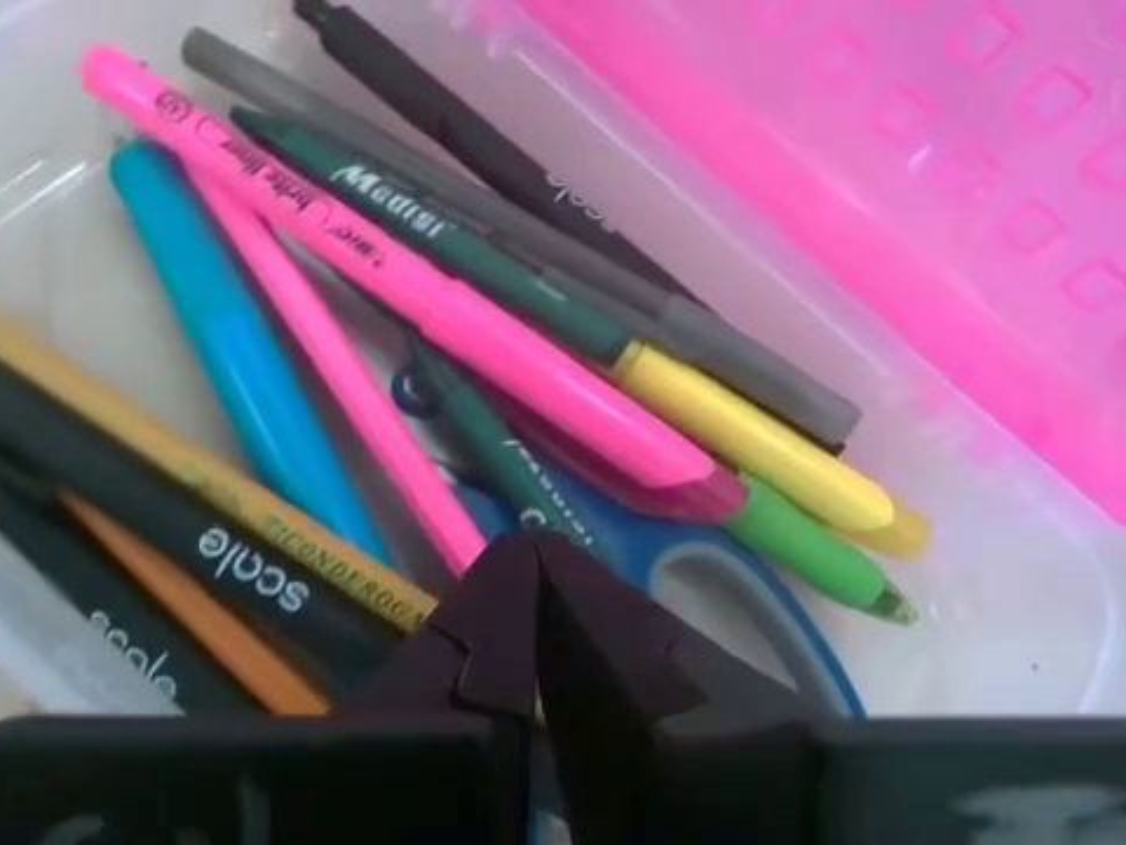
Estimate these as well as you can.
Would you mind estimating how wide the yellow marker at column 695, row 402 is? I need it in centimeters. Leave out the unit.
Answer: 1.0
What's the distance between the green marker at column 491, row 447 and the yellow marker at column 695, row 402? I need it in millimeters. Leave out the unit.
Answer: 38
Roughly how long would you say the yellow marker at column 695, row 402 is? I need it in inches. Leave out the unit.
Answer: 2.8
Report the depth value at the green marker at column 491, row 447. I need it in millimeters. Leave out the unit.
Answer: 136
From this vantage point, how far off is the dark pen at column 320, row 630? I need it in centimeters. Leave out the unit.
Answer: 11.9
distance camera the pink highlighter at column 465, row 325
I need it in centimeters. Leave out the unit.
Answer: 13.6
